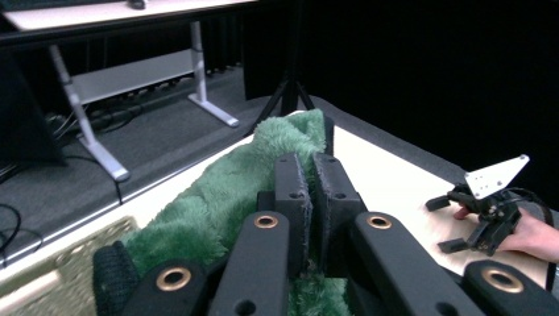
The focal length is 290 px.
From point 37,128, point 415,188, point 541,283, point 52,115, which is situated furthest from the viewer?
point 52,115

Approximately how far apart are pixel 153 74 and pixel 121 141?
446mm

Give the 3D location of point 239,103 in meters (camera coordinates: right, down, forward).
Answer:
(-0.300, -0.409, 2.132)

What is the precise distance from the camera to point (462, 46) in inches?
48.59

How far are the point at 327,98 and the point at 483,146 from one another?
3.197 ft

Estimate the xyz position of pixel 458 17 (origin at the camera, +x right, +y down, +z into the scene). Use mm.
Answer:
(755, -595, 1200)

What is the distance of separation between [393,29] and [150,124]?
1.51 meters

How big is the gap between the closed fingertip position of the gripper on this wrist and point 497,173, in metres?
0.45

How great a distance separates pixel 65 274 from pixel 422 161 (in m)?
1.72

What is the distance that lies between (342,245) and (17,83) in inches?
55.02

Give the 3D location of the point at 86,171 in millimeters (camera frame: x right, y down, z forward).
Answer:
(-991, 70, 1457)

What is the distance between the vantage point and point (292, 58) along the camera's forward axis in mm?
1664

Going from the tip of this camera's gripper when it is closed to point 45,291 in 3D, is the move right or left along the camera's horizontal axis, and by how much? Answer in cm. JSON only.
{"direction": "left", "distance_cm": 27.2}

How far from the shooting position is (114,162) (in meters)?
1.48

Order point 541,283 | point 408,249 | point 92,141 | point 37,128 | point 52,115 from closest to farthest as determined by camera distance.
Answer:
point 408,249
point 541,283
point 37,128
point 92,141
point 52,115

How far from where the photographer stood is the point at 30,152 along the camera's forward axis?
126.5cm

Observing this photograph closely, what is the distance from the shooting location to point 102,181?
1418 mm

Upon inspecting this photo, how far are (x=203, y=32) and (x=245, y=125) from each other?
907mm

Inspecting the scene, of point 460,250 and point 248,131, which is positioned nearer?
point 460,250

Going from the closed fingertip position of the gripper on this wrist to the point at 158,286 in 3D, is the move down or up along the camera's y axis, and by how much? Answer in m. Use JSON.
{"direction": "down", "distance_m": 0.017}

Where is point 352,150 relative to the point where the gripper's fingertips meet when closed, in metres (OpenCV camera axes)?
(0.163, -0.025, 0.565)

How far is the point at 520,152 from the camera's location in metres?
1.24

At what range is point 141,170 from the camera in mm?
1494

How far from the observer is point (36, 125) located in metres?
1.17

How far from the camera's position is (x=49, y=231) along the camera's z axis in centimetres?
117.5

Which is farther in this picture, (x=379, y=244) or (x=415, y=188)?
(x=415, y=188)
